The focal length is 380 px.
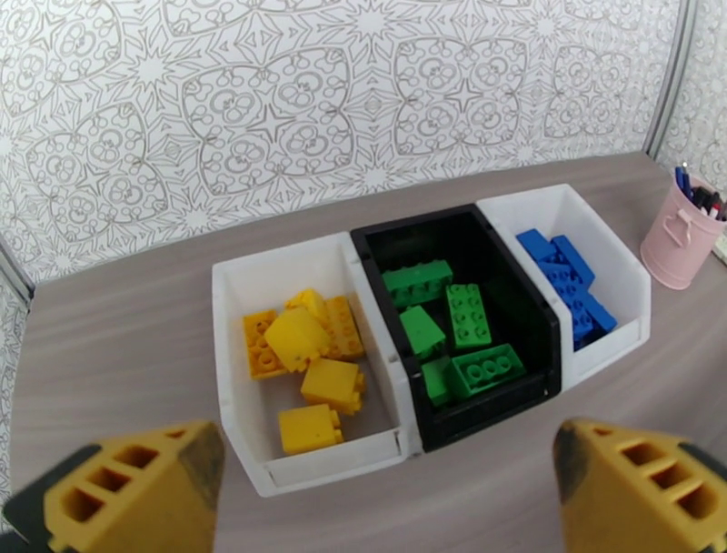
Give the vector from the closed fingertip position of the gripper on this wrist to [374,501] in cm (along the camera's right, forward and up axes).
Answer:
(-0.7, 15.0, -12.7)

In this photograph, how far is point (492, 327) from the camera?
1.108 feet

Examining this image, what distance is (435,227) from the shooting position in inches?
13.16

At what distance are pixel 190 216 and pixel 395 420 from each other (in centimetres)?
36.6

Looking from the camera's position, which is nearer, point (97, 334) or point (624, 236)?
point (97, 334)

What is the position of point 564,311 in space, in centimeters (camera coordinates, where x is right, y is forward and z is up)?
(13.7, 25.8, -3.5)

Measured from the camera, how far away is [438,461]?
26.1cm

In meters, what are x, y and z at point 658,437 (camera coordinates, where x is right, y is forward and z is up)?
(0.068, 0.065, -0.043)

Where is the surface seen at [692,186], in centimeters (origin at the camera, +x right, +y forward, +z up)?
(39.4, 34.3, 9.8)

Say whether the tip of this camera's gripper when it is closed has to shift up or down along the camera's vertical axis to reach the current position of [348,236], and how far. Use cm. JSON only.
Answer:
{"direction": "up", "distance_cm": 7.2}

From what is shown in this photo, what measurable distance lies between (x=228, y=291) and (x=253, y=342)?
5.1cm

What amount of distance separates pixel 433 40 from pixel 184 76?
282 millimetres

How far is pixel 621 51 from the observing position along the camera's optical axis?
0.445 meters

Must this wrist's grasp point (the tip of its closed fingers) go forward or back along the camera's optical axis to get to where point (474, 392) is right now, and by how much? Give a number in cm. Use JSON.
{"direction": "forward", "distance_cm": 17.0}

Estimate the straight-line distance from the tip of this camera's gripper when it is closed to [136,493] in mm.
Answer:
64

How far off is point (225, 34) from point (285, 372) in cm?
33.4

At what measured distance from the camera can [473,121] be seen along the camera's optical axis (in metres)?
0.480

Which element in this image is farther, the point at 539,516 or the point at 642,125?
the point at 642,125

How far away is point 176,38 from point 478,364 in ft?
1.392

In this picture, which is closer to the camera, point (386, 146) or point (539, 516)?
point (539, 516)

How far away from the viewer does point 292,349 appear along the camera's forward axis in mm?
284

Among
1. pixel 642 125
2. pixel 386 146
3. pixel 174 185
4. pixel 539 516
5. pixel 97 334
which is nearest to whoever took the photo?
pixel 539 516

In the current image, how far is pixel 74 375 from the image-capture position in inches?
11.58

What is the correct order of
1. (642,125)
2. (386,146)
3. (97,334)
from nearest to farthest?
(97,334) < (386,146) < (642,125)

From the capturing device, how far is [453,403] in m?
0.285

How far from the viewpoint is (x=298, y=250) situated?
1.014 feet

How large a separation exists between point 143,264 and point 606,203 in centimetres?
63.6
